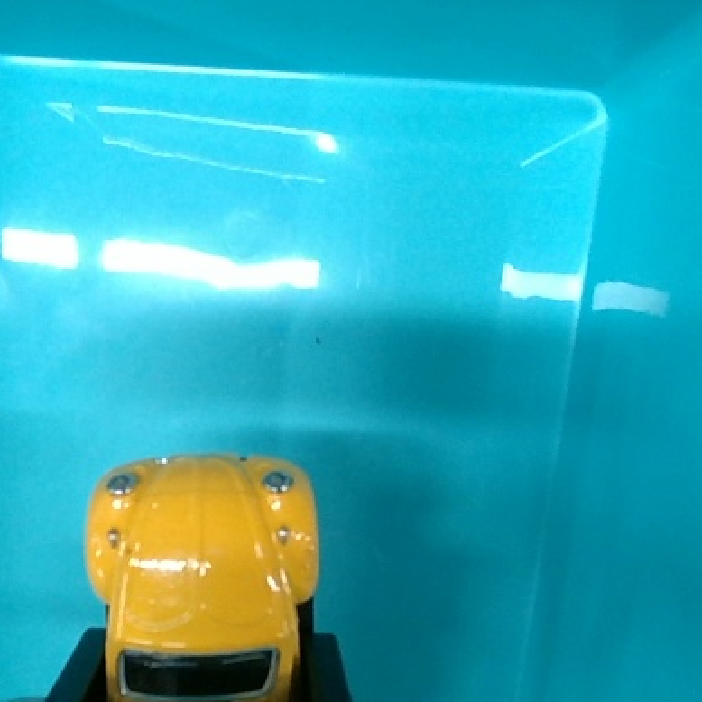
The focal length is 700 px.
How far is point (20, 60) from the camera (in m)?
0.221
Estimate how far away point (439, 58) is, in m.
0.200
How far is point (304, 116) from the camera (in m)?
0.220
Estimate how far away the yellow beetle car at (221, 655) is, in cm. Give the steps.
Physical size ~ 3.7 cm
Edges: (105, 655), (298, 655)
Size in pixels = 298 - 105 = 193 px
Depth = focal length * physical size / size in pixels = 700 * 3.7 / 193 = 13.4 cm
